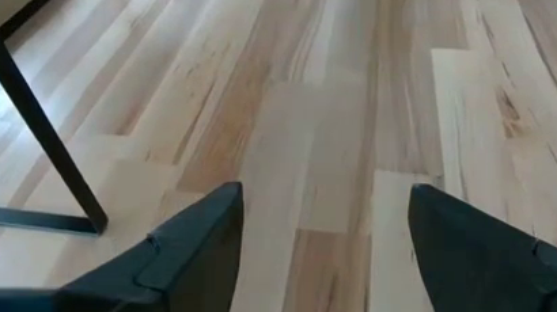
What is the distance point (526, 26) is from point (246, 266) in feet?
1.078

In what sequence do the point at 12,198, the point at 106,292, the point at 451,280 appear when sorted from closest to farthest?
the point at 106,292
the point at 451,280
the point at 12,198

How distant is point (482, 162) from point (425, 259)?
210mm

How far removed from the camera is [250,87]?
353 millimetres

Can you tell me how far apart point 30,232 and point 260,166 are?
0.478ft

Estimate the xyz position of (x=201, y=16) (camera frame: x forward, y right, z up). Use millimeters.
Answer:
(436, -77, 140)

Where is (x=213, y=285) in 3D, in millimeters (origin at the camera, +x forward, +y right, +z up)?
(80, -11, -23)

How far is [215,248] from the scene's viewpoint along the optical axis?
79mm

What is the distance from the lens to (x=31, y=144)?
12.93 inches

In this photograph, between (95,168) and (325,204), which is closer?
(325,204)

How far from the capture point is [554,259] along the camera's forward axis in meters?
0.067

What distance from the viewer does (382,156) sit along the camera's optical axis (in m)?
0.292

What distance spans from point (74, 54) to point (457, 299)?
411 millimetres

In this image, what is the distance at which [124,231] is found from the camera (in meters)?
0.270

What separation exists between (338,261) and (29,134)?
25.0 cm

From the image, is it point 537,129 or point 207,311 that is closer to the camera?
point 207,311

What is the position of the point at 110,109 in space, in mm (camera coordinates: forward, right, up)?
(350, -132, 37)

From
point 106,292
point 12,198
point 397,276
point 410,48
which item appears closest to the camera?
point 106,292

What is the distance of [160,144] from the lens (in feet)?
1.040

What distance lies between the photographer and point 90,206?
0.830ft

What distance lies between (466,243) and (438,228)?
0.036 ft

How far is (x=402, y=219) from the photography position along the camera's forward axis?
258 mm
